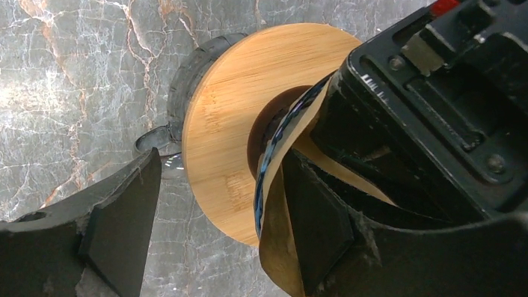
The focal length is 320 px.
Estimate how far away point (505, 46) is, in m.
0.064
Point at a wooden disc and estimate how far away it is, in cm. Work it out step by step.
Pixel: (286, 57)
Opposite edges: (204, 211), (299, 24)
Size in the image = sqrt((299 - 204)^2 + (211 - 24)^2) = 210 px
Real size ≈ 10.0 cm
Distance from the camera = focal length * real size / size in the image = 320 * 10.0 / 210 = 15.2 cm
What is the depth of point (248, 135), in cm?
15.5
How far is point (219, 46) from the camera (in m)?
0.238
